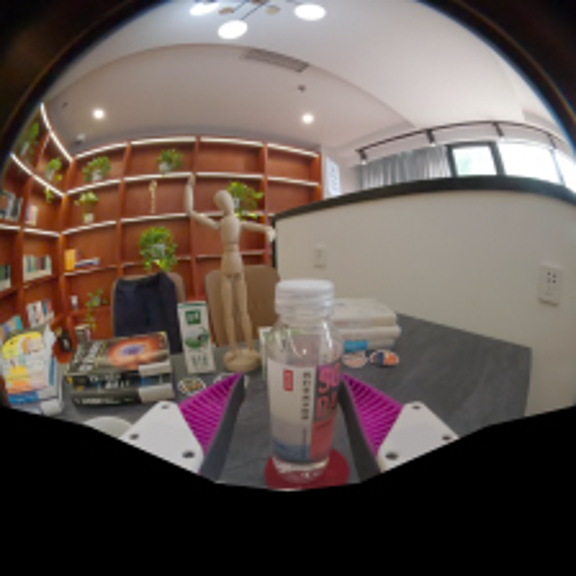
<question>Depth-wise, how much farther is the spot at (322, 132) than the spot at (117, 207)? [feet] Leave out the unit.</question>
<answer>1.8</answer>
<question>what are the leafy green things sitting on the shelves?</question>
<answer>they look like potted plants.</answer>
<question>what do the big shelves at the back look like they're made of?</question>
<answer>they look like they're made of reddish-brown wood.</answer>
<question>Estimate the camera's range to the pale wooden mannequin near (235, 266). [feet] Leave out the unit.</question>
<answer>1.2</answer>
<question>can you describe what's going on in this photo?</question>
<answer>a gripper with bright purple pads is positioned around a bottle on a dark grey table, with books, a posed figure and other small items nearby. behind the table are a couple of chairs and tall shelves holding plants and books. there's a white partition wall on the right with windows beyond it.</answer>
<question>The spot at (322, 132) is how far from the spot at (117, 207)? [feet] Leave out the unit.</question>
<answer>8.3</answer>
